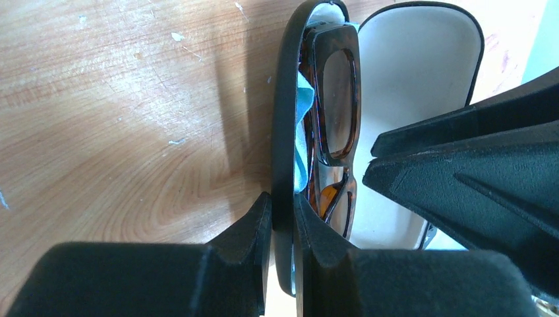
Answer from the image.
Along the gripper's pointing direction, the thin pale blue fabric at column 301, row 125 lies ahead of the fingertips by 1.1 centimetres.
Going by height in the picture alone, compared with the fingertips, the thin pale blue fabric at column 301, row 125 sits higher.
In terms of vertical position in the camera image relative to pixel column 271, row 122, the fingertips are further down.
